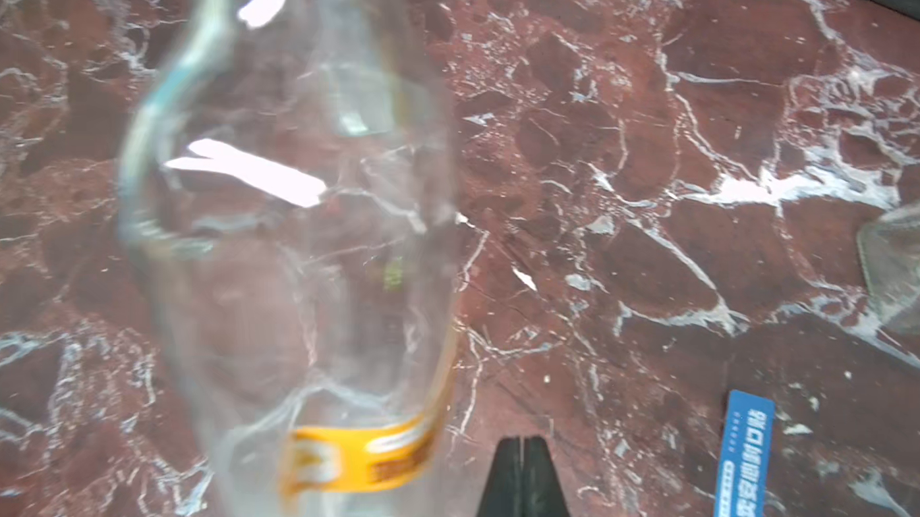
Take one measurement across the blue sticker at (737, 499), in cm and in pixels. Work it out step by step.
True size ≈ 2.2 cm
Edge pixels: (715, 497), (764, 502)
Size in the image = sqrt((764 - 715)^2 + (502 - 497)^2) = 49 px
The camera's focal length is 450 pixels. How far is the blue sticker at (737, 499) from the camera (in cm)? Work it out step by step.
Distance from the camera = focal length * true size / size in the image = 450 * 2.2 / 49 = 20.2 cm
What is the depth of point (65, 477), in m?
0.218
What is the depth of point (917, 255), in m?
0.226
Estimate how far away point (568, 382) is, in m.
0.219
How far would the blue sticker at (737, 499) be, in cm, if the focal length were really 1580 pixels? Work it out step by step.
Distance from the camera = focal length * true size / size in the image = 1580 * 2.2 / 49 = 70.9 cm
